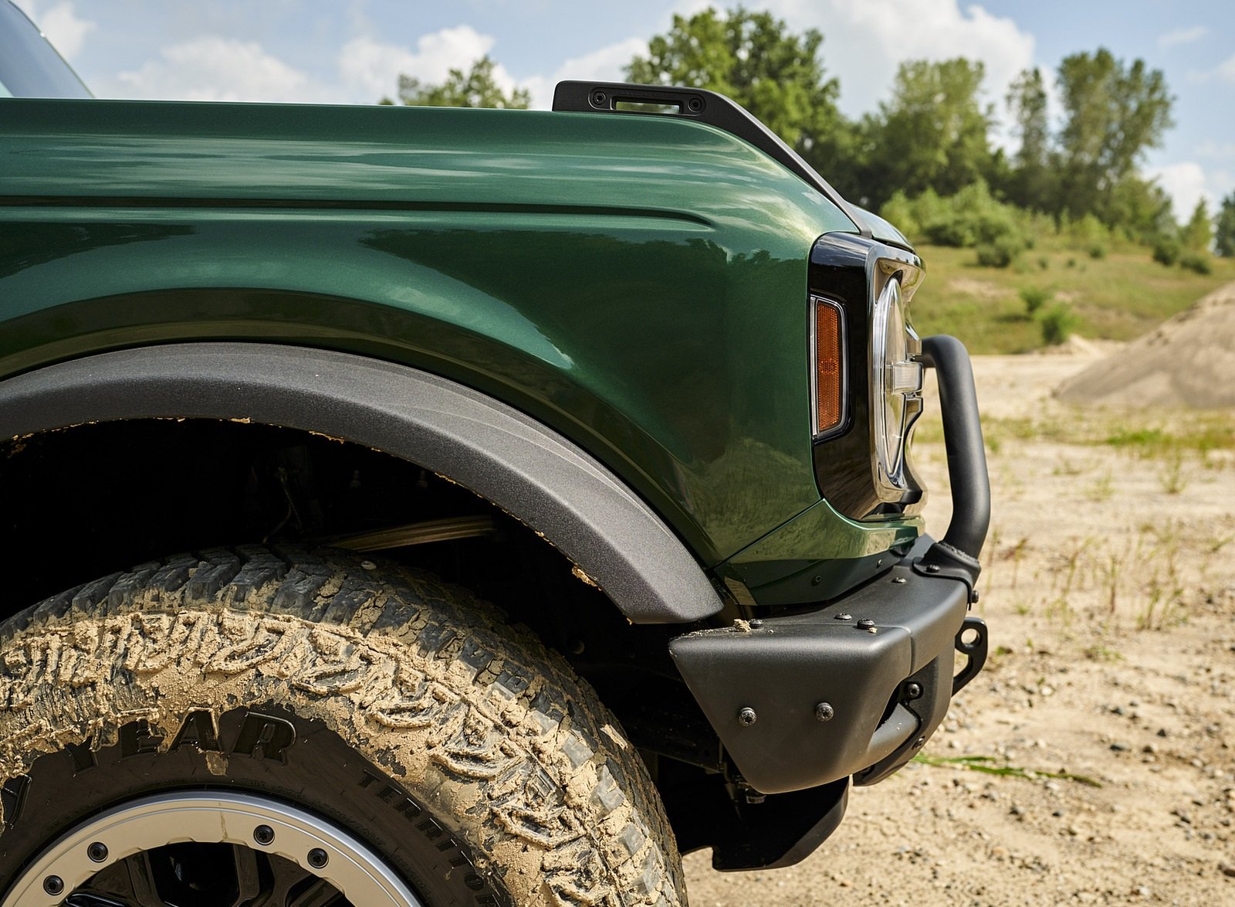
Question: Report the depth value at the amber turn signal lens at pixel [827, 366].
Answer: 1.26 meters

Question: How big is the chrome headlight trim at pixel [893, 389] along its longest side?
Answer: 0.22 meters

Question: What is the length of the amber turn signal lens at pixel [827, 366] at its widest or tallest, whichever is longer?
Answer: 0.12 meters

